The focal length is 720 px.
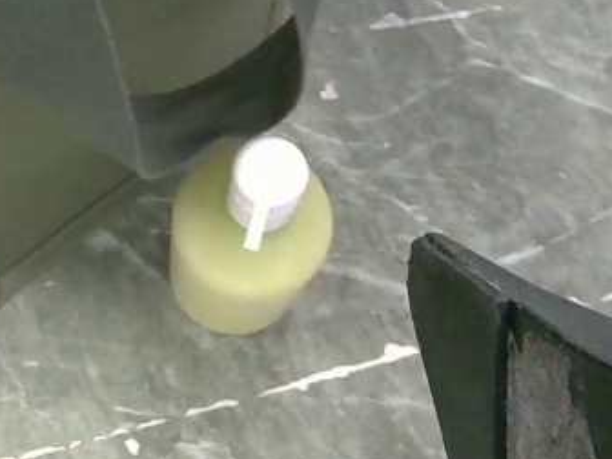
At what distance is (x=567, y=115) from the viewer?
20.68 inches

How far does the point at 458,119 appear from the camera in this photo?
20.00 inches

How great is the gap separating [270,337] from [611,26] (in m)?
0.356

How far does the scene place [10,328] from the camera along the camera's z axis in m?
0.408

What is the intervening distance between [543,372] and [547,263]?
40.8cm

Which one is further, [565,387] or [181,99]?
[181,99]

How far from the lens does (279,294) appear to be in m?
0.338

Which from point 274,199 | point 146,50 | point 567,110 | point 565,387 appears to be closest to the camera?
point 565,387

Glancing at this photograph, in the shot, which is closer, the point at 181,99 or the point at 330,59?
the point at 181,99

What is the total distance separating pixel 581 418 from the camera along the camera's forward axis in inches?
3.48

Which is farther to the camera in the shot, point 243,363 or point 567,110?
point 567,110

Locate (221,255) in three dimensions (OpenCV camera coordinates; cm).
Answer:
(-3.8, 1.1, 32.1)

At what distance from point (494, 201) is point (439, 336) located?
0.372 metres

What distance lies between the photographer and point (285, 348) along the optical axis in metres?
0.436

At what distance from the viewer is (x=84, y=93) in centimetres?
22.1

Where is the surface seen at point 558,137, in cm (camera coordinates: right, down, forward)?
(17.5, -6.5, 51.8)

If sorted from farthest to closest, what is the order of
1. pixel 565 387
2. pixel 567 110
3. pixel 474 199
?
pixel 567 110 > pixel 474 199 > pixel 565 387

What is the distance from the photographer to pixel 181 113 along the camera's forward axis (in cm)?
31.0

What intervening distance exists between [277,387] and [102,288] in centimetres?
11.9

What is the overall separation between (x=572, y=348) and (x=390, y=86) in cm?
43.2

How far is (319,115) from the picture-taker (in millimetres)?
489

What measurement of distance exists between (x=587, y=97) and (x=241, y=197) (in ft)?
1.129

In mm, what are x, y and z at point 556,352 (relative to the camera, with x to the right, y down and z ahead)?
(31, 15, 94)
